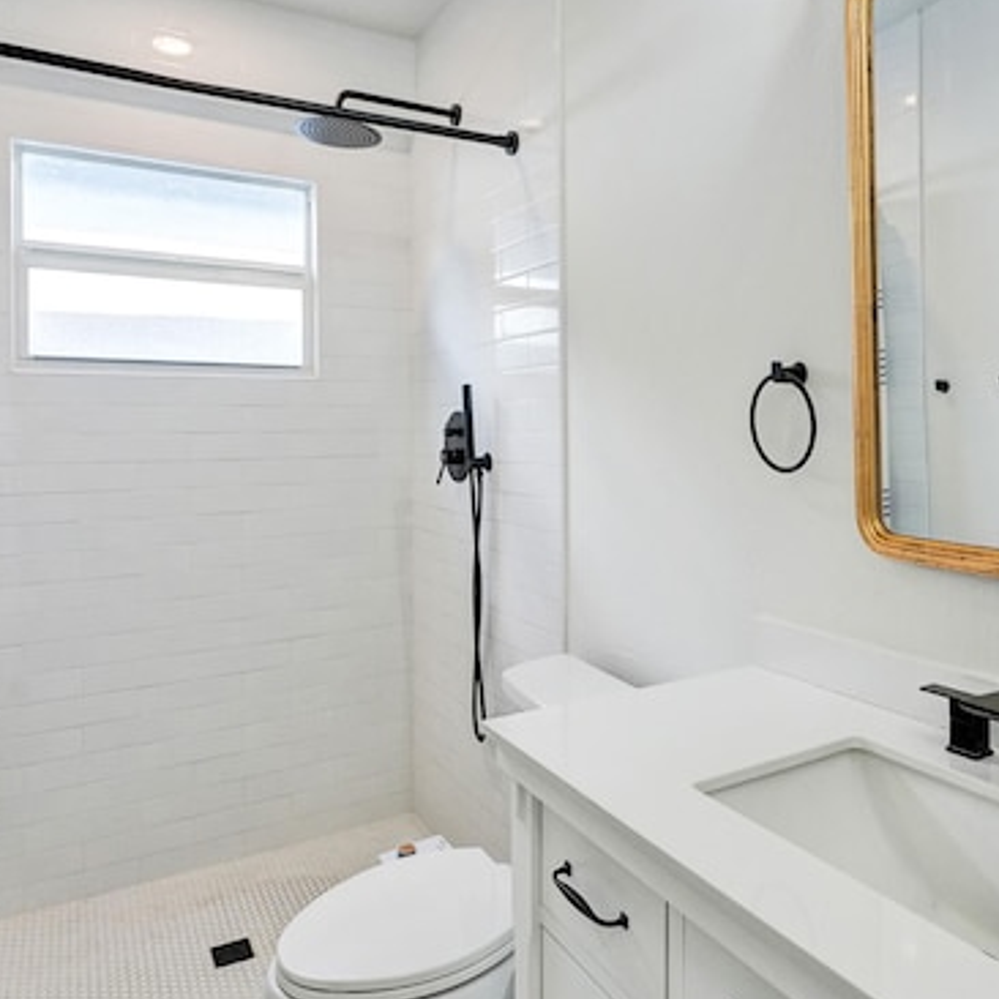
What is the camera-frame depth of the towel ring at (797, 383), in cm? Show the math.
Edges: (781, 360), (781, 474)
Actual size across the line of sight ≈ 19.2 cm
Apparent size = 474 - 360 = 114 px
Focal length ≈ 820 px
Distance = focal length · actual size / apparent size = 820 · 19.2 / 114 = 138.1 cm
